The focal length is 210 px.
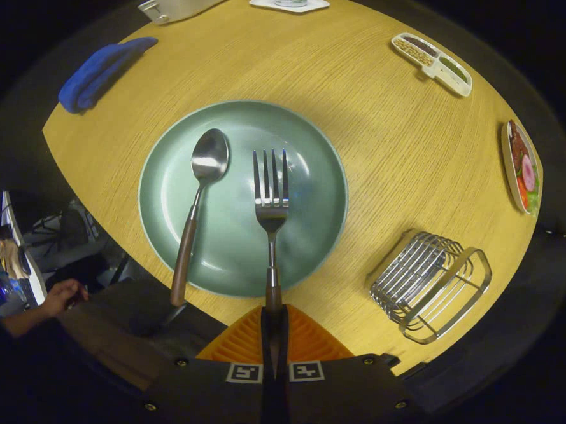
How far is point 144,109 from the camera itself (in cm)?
22.2

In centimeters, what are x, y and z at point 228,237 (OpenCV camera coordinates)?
(-6.1, 3.2, 22.6)

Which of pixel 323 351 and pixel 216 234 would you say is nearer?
pixel 323 351

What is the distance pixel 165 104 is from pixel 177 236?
215 millimetres

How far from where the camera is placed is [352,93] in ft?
0.79

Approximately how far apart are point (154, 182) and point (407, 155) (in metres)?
0.32

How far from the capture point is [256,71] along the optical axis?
230mm

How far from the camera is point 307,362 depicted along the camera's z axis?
6.3 cm

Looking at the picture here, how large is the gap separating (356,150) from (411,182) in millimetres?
87

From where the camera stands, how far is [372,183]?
0.24 m

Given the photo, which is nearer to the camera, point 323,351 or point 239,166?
point 323,351

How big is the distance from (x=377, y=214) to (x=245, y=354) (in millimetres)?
225

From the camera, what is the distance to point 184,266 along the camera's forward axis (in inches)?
7.67

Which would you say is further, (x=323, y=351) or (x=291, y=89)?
(x=291, y=89)

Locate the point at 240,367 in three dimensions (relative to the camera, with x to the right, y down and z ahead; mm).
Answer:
(-17, 71, 59)

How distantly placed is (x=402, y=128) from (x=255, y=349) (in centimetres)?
31.5

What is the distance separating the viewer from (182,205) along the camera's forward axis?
22.7cm

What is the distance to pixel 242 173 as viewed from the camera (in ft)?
0.74

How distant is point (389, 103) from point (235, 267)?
0.33 meters

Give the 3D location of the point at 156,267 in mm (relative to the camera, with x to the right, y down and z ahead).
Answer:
(-175, 85, 242)

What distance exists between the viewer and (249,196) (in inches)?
8.93
